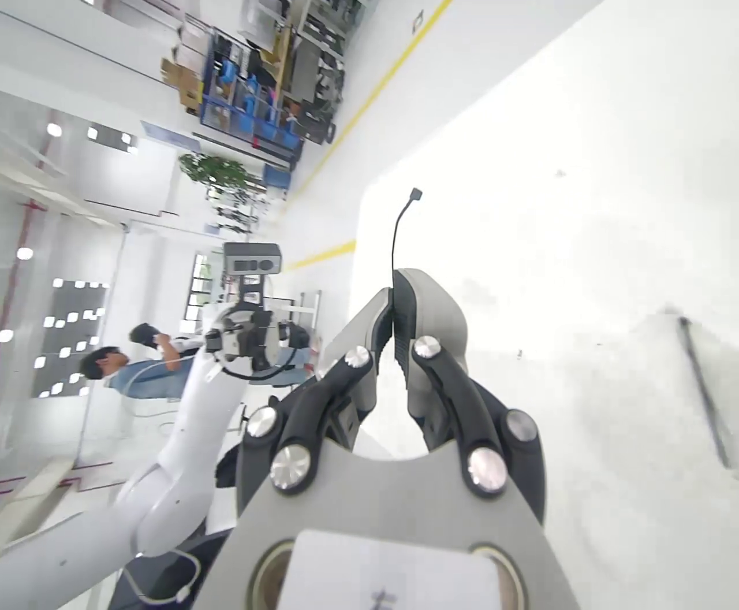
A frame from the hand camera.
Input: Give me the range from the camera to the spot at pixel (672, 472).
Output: About 183 mm.
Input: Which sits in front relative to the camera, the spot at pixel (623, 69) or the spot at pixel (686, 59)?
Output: It looks like the spot at pixel (686, 59) is nearer.
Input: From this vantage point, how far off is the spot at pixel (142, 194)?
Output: 5533 mm, roughly.
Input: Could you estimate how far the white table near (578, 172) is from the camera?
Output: Maybe 271 mm.
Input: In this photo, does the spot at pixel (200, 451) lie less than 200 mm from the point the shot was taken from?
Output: No
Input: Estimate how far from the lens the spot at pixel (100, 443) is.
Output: About 4189 mm.
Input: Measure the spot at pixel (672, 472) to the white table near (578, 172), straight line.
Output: About 268 mm, straight-line.
